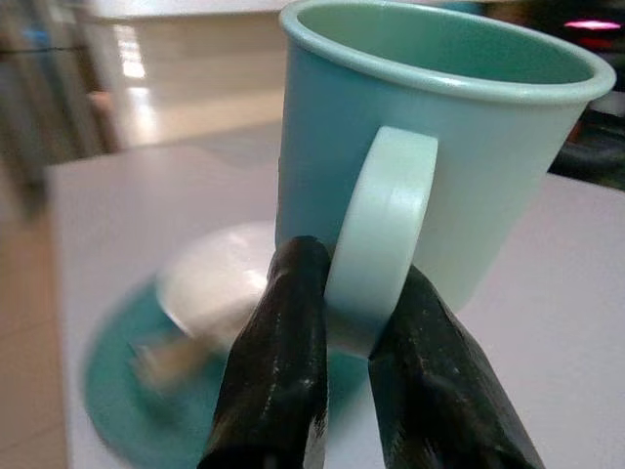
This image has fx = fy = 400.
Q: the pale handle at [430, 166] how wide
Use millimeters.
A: 13 mm
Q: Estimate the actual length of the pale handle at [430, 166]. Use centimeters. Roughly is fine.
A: 4 cm
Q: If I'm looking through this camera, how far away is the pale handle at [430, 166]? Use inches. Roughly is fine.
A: 3 in
